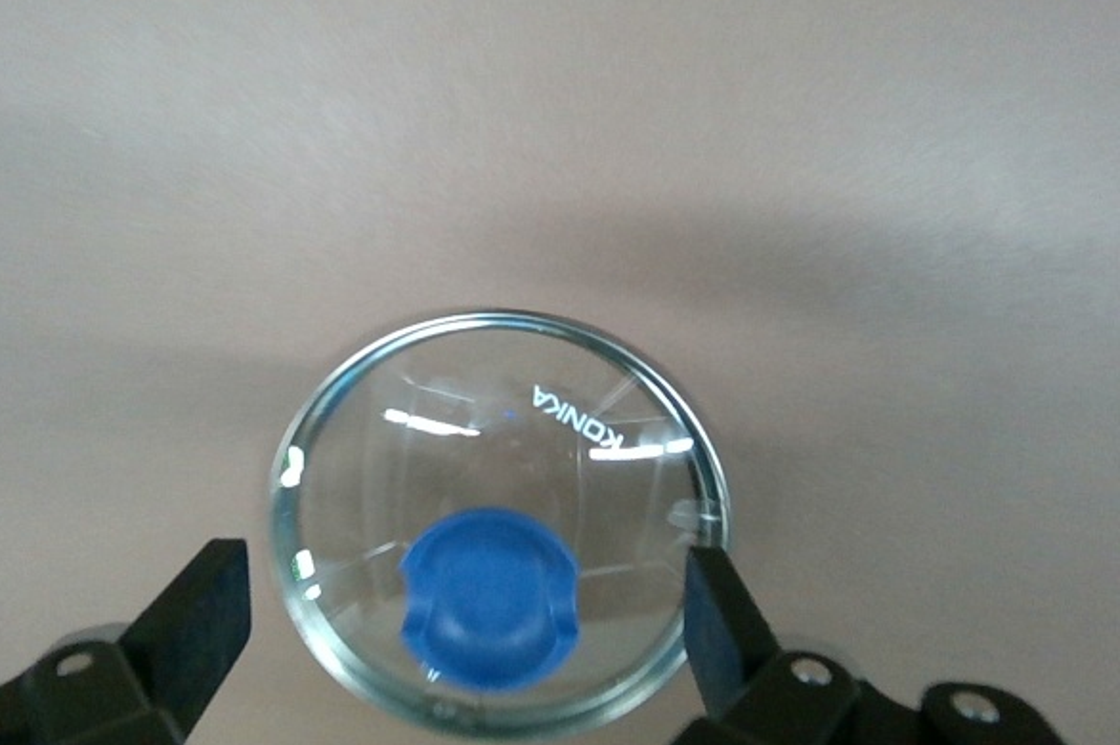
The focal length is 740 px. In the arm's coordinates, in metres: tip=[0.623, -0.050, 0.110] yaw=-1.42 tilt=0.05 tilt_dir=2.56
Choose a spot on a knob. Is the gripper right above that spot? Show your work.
Knob: pixel (484, 596)
Going straight down, the gripper lands at: (496, 437)
Error right in the picture: about -0.001 m
Error up in the picture: about -0.035 m
Picture right, in the arm's axes = (cos(yaw), sin(yaw)) = (cos(-1.42), sin(-1.42)) = (0.150, -0.989)
Picture up, in the arm's axes = (-sin(yaw), cos(yaw)) = (0.989, 0.150)
Move = error right * picture right + error up * picture up = -0.001 * (0.150, -0.989) + (-0.035) * (0.989, 0.150) = (-0.035, -0.004) m
New position = tip + move = (0.623, -0.050) + (-0.035, -0.004) = (0.588, -0.054) m
Distance to move = sqrt((-0.035)^2 + (-0.004)^2) = 0.035 m
Lined up (within 0.02 m)? 0.035 >= 0.02, so no
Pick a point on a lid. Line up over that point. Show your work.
Lid: pixel (528, 415)
Going straight down, the gripper lands at: (496, 437)
Error right in the picture: about 0.012 m
Error up in the picture: about 0.008 m
Picture right, in the arm's axes = (cos(yaw), sin(yaw)) = (cos(-1.42), sin(-1.42)) = (0.150, -0.989)
Picture up, in the arm's axes = (-sin(yaw), cos(yaw)) = (0.989, 0.150)
Move = error right * picture right + error up * picture up = 0.012 * (0.150, -0.989) + 0.008 * (0.989, 0.150) = (0.010, -0.011) m
New position = tip + move = (0.623, -0.050) + (0.010, -0.011) = (0.633, -0.061) m
Distance to move = sqrt(0.010^2 + (-0.011)^2) = 0.015 m
Lined up before the move (within 0.02 m)? 0.015 < 0.02, so yes
